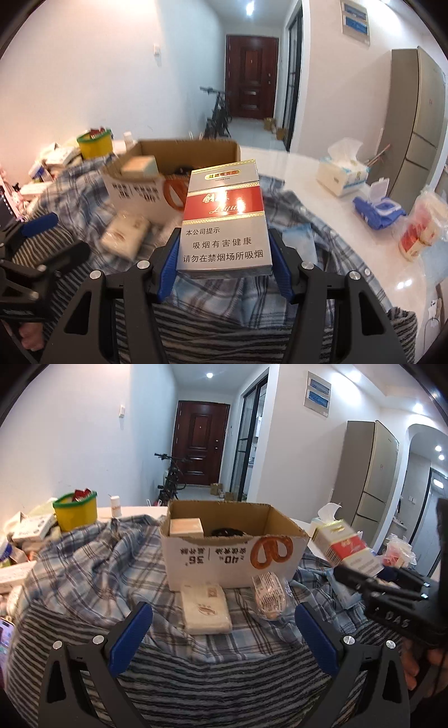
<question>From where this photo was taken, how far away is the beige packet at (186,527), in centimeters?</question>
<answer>25.9</answer>
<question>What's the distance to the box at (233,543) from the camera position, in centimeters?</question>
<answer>22.0</answer>
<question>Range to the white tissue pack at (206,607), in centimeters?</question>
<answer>20.6</answer>
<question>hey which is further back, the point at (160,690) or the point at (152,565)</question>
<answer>point at (152,565)</answer>
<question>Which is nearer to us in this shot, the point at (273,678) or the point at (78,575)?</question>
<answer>point at (273,678)</answer>
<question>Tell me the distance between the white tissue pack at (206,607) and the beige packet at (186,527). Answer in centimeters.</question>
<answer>12.5</answer>
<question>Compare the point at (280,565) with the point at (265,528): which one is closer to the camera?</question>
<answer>point at (280,565)</answer>
